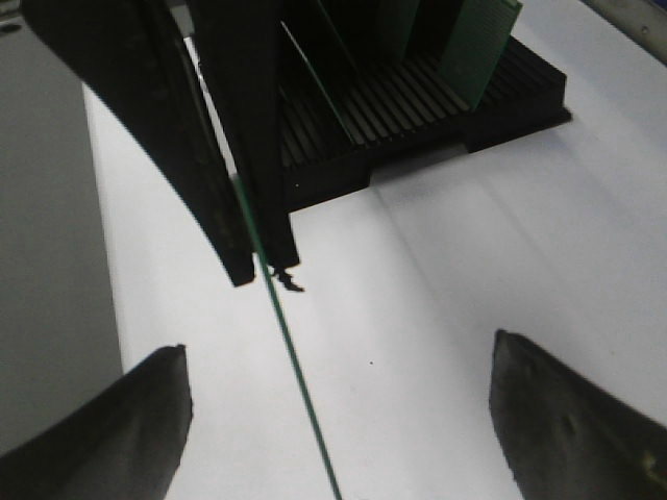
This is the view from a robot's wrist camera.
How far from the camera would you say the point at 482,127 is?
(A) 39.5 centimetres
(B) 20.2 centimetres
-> A
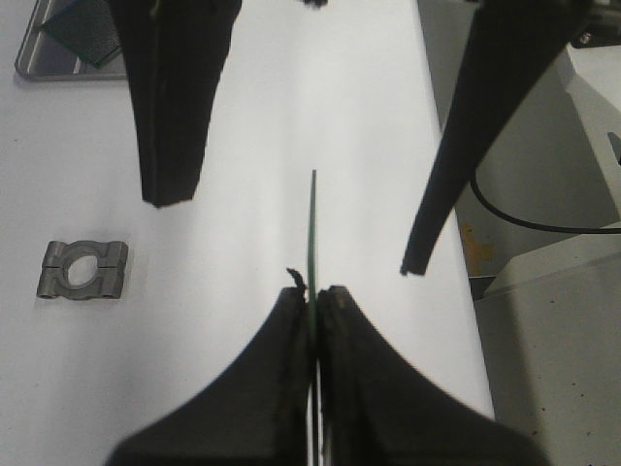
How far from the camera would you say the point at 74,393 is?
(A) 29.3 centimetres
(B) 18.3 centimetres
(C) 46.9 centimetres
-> A
